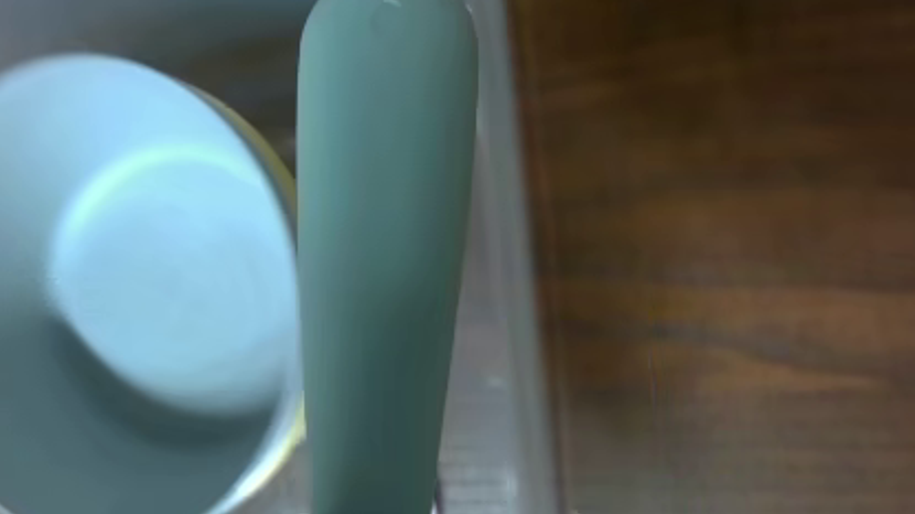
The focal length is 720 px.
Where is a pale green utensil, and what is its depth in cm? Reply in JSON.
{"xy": [389, 73], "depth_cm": 6.6}
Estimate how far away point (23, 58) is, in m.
0.25
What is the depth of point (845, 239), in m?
0.17
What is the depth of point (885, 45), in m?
0.16
